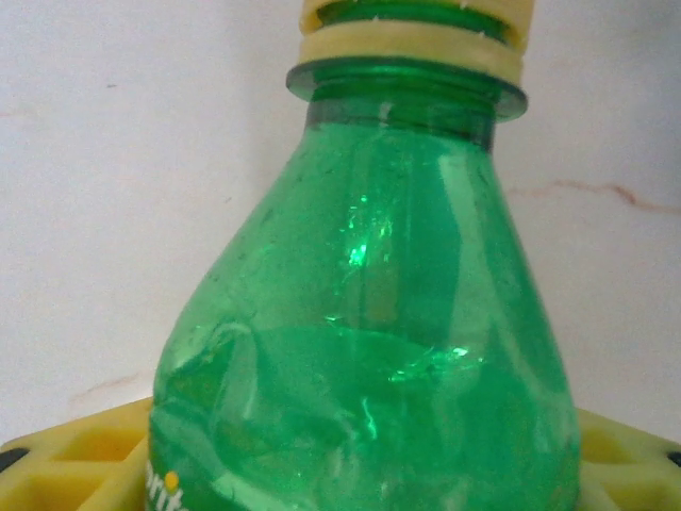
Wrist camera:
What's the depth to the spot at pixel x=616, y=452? Measured from the camera, the spot at pixel x=616, y=452 is 6.6 centimeters away.
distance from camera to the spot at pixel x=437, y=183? The camera sees the spot at pixel x=437, y=183 at a depth of 6.6 centimeters.
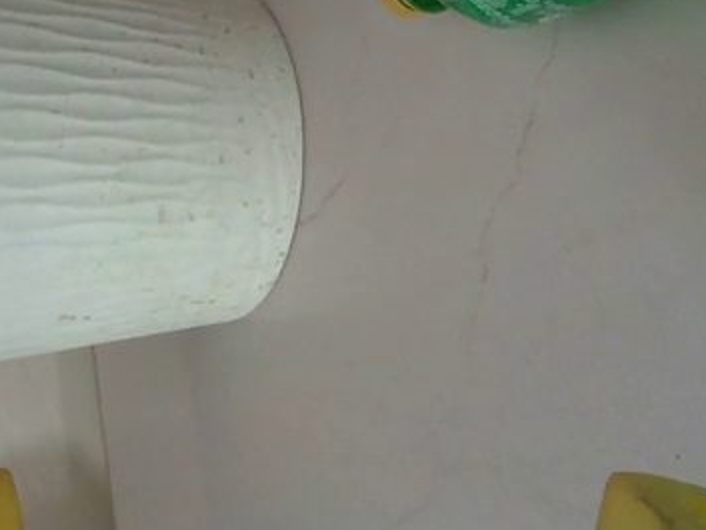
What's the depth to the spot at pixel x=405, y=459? Measured from the camera, the spot at pixel x=405, y=459 is 37.7 centimeters away.
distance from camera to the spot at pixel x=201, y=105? The camera sees the spot at pixel x=201, y=105 at a depth of 39.3 centimeters.
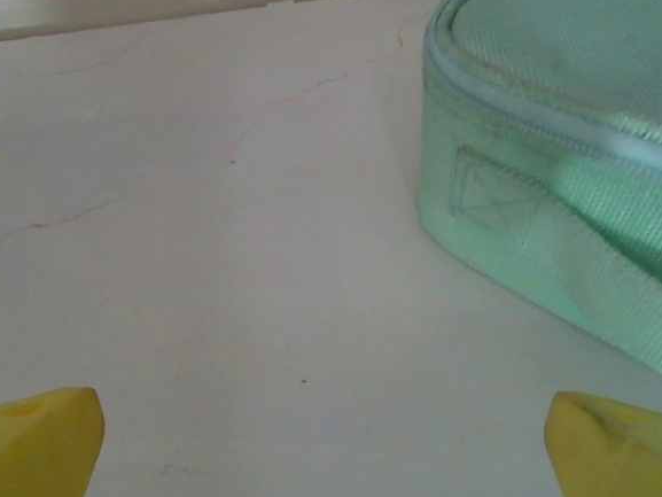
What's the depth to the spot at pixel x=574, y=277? Measured from the camera, the spot at pixel x=574, y=277 is 14.4 centimeters away.
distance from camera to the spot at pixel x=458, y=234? The camera sees the spot at pixel x=458, y=234 at a depth of 18.1 centimeters.
